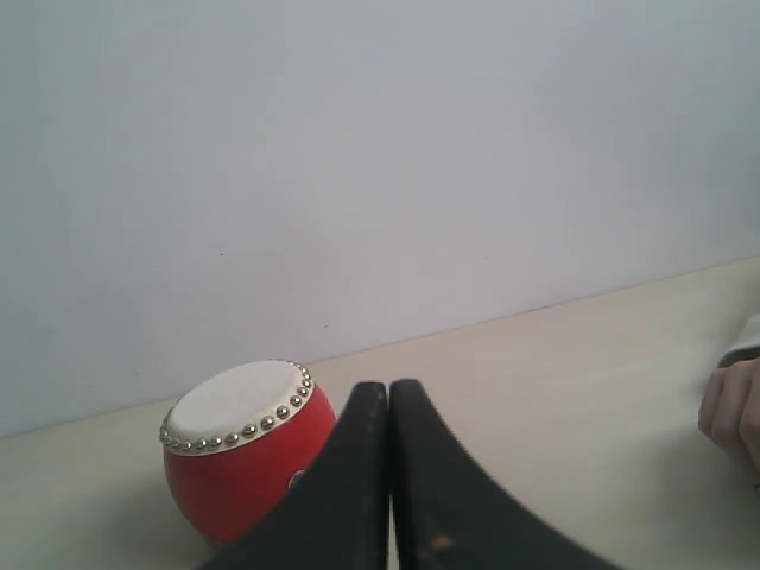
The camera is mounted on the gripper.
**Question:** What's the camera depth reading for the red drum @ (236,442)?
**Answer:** approx. 41.1 centimetres

